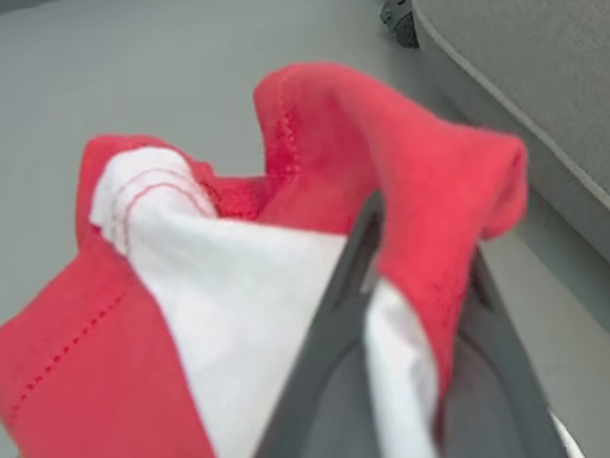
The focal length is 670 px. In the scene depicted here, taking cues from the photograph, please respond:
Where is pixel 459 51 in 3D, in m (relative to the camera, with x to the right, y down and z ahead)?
(0.121, -0.138, 0.504)

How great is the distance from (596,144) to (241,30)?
0.373 meters

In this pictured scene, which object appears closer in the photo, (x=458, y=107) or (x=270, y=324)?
(x=270, y=324)

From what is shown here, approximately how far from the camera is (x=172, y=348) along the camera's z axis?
110 millimetres

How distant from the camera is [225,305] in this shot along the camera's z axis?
0.353ft

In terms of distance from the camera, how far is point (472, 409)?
0.229 feet

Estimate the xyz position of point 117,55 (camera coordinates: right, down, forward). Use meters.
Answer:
(-0.167, -0.158, 0.622)

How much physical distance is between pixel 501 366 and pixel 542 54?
0.413 meters

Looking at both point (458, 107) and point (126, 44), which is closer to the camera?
point (458, 107)

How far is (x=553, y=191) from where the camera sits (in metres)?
0.506

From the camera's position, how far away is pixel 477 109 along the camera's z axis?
530 millimetres

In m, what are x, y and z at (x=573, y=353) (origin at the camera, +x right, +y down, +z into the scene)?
(0.212, 0.098, 0.515)

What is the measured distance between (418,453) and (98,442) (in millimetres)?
60

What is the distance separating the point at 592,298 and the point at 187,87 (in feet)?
1.304

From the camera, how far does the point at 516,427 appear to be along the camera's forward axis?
6.7 cm

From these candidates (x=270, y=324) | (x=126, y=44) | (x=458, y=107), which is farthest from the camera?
(x=126, y=44)

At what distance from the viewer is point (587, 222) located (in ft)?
1.610

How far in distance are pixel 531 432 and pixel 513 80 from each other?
445mm

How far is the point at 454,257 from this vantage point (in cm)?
8.2

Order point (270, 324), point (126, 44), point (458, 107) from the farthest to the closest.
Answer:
point (126, 44) → point (458, 107) → point (270, 324)

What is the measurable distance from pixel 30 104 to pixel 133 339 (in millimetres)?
521

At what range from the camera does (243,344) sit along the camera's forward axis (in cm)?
10.4

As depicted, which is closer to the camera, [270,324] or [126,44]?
[270,324]
